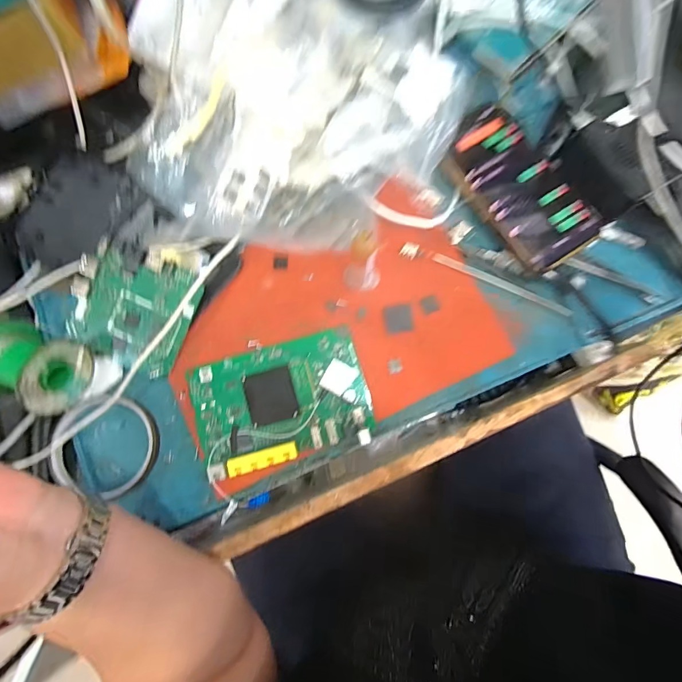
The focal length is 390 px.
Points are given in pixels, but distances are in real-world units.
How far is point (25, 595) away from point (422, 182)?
390 millimetres

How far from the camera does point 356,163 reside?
34.7 centimetres

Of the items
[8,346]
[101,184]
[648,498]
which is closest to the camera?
[8,346]

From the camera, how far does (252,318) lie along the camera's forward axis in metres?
0.352

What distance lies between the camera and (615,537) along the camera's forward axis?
51.0cm

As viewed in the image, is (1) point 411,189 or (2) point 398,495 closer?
(1) point 411,189

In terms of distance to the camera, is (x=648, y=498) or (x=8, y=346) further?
(x=648, y=498)

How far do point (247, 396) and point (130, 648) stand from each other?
18.6 cm

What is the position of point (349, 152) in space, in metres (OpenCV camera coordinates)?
(0.007, -0.165, 0.345)

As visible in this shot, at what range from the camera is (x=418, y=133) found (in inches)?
13.54

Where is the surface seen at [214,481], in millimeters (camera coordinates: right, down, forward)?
(-104, 115, 322)

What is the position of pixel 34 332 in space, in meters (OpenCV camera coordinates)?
(-0.280, -0.008, 0.358)

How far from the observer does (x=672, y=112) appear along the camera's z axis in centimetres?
37.6

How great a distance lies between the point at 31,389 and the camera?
304 mm

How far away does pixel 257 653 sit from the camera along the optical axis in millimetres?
347

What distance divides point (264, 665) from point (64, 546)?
0.231 metres

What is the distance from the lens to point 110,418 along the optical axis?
352 mm

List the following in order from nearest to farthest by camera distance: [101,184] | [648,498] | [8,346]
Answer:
[8,346], [101,184], [648,498]

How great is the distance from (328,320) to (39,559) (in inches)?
9.71

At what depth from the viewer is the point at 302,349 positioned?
347mm

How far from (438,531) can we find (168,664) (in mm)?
314

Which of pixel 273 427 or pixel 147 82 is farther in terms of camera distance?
pixel 147 82

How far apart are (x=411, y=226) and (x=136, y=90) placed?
0.997ft
